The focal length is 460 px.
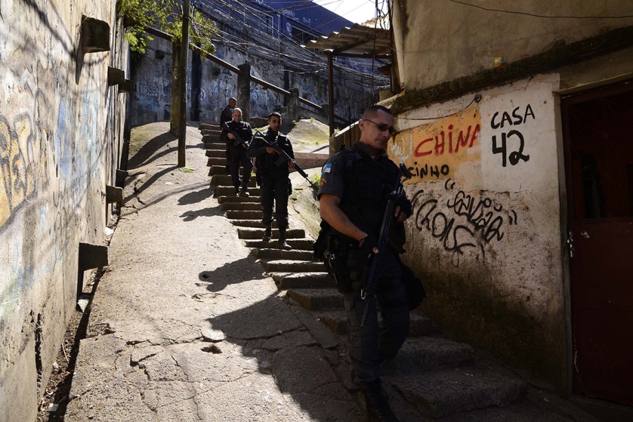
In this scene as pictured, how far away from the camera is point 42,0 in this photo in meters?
2.78

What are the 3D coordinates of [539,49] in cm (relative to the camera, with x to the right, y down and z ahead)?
(178, -130, 365)

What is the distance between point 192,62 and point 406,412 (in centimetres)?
1784

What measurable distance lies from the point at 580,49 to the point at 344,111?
2205cm

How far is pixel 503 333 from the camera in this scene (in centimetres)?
375

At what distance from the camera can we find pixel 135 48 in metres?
10.9

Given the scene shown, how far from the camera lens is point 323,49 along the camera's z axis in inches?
348

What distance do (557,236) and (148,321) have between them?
130 inches

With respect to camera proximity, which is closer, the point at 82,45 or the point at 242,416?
the point at 242,416

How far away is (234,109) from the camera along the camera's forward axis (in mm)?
8297

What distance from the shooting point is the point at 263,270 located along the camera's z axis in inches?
208

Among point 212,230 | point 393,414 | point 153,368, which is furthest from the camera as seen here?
point 212,230

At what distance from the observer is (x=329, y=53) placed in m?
8.90

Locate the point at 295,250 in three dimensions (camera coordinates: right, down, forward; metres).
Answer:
(-0.29, 0.54, 6.25)

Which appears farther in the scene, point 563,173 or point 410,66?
point 410,66

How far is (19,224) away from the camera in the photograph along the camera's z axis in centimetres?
236

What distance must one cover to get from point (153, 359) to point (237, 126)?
18.9 ft

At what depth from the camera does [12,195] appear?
2221mm

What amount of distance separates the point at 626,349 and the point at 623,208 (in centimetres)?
119

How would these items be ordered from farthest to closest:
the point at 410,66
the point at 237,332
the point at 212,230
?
the point at 212,230 > the point at 410,66 > the point at 237,332

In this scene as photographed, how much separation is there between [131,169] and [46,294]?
7.70m

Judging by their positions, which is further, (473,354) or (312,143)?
(312,143)

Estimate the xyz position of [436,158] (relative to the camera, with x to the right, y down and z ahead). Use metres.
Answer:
(1.18, -0.52, 4.48)
